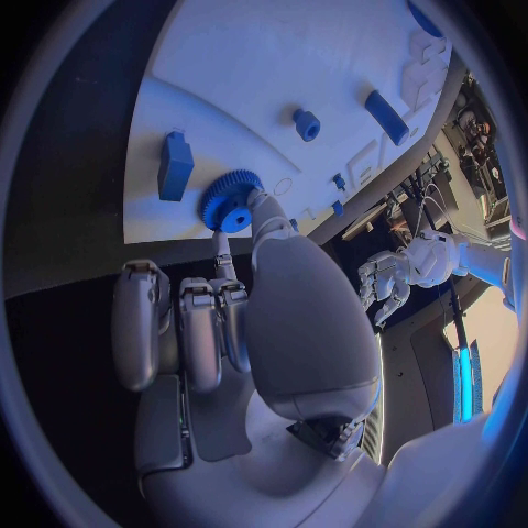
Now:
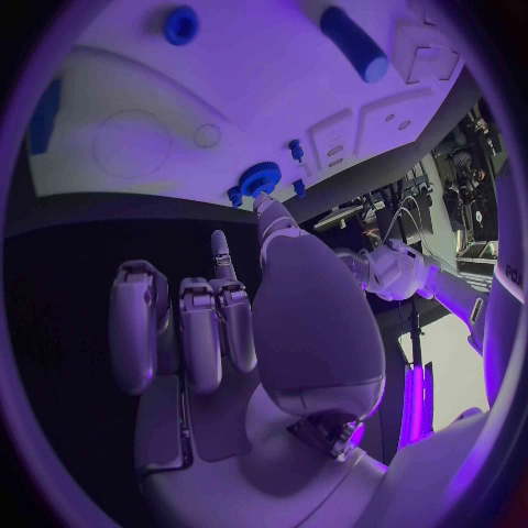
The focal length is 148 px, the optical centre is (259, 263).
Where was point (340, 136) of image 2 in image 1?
[369, 161]
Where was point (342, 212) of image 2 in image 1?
[368, 215]
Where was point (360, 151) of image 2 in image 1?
[383, 163]
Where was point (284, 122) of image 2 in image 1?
[332, 165]
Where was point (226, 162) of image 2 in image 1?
[289, 202]
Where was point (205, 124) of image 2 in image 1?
[283, 178]
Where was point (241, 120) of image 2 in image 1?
[308, 172]
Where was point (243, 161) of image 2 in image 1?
[301, 198]
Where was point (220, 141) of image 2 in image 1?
[290, 188]
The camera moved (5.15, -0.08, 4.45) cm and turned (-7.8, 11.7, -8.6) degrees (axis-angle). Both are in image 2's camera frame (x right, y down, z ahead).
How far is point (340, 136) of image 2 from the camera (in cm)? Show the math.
In image 1: (369, 161)
Lens distortion: too large to triangulate
Estimated depth ~ 14.1 cm
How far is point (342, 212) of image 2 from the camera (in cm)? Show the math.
In image 1: (368, 215)
Lens distortion: too large to triangulate
Estimated depth ~ 141.8 cm
